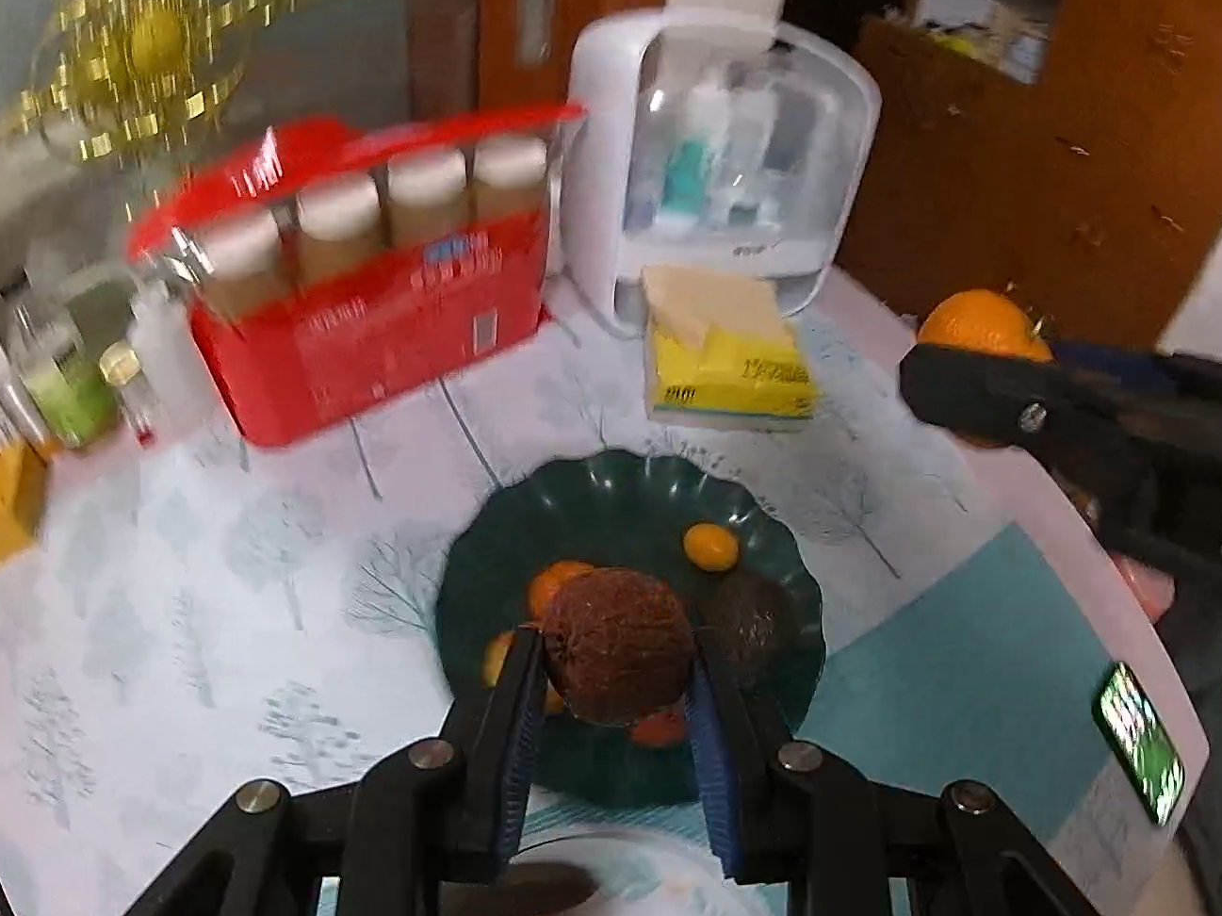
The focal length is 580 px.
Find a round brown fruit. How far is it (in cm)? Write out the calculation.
Position in the image: (619, 645)
Endpoints: (592, 567), (645, 719)
Size in pixels = √((645 − 592)² + (719 − 567)²) = 161 px
Real size ≈ 3.1 cm
Distance = focal length × real size / size in pixels = 580 × 3.1 / 161 = 11.2 cm
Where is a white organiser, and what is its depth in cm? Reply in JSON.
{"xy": [723, 164], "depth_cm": 45.7}
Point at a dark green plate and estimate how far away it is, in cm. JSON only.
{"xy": [625, 514], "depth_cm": 40.3}
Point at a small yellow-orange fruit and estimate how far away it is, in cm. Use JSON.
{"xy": [710, 546], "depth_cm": 36.8}
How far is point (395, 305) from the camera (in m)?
0.38
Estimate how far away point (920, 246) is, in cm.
170.0
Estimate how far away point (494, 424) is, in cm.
45.3
